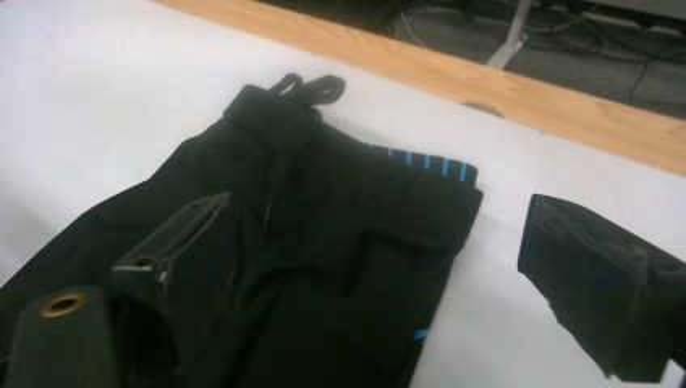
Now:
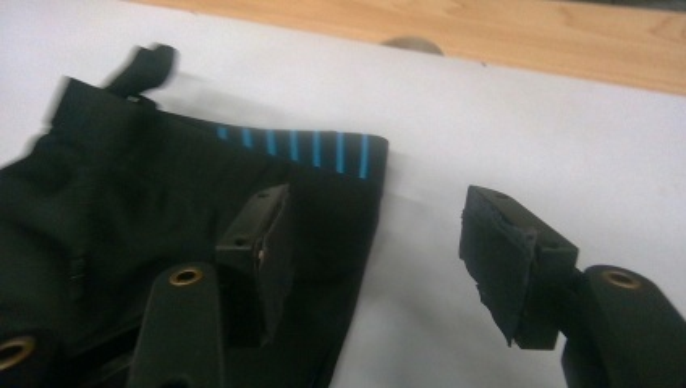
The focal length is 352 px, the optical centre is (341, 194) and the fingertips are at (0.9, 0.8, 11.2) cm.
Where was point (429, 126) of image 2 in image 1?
[502, 168]
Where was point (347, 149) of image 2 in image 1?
[449, 170]
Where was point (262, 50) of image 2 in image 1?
[370, 92]
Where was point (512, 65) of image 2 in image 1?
[562, 137]
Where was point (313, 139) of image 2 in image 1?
[424, 160]
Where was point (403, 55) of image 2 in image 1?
[480, 115]
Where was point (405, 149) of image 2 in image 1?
[484, 180]
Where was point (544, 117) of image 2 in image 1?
[588, 176]
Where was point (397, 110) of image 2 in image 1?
[477, 153]
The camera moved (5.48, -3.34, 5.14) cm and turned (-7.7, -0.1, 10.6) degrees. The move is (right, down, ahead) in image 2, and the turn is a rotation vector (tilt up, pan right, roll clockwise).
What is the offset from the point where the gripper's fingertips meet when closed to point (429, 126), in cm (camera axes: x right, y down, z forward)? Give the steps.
Same point in image 1: (502, 168)
Lens distortion: small
With the camera's turn undone = (502, 168) rotated by (7.7, 0.1, -10.6) degrees = (495, 90)
Parallax in x = 495 - 429 = 66 px
Pixels from centre = 495 - 341 = 154 px
Depth = (focal length · move right - pixels from centre · move ahead) / parallax = (352 · 5.48 - 154 · 5.14) / 66 = (1928.96 - 791.56) / 66 = 1137.4 / 66 = 17.2 cm
Right of the camera = (x - centre x) · depth / focal length = (429 - 341) · 17.2 / 352 = 4.3 cm
Down from the camera = (y - centre y) · depth / focal length = (126 - 194) · 17.2 / 352 = -3.3 cm
From the fingertips = (right, down, depth) - fingertips = (4.3, -3.3, 17.2) - (0.9, 0.8, 11.2) = (3.4, -4.1, 6.0) cm
Between the fingers? no
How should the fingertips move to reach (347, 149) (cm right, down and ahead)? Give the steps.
Same point in image 1: (449, 170)
Lens distortion: small
With the camera's turn undone = (449, 170) rotated by (7.7, 0.1, -10.6) degrees = (441, 102)
Parallax in x = 441 - 347 = 94 px
Pixels from centre = 441 - 341 = 100 px
Depth = (focal length · move right - pixels from centre · move ahead) / parallax = (352 · 5.48 - 100 · 5.14) / 94 = (1928.96 - 514) / 94 = 1414.96 / 94 = 15.1 cm
Right of the camera = (x - centre x) · depth / focal length = (347 - 341) · 15.1 / 352 = 0.3 cm
Down from the camera = (y - centre y) · depth / focal length = (149 - 194) · 15.1 / 352 = -1.9 cm
From the fingertips = (right, down, depth) - fingertips = (0.3, -1.9, 15.1) - (0.9, 0.8, 11.2) = (-0.6, -2.7, 3.9) cm
Between the fingers? no
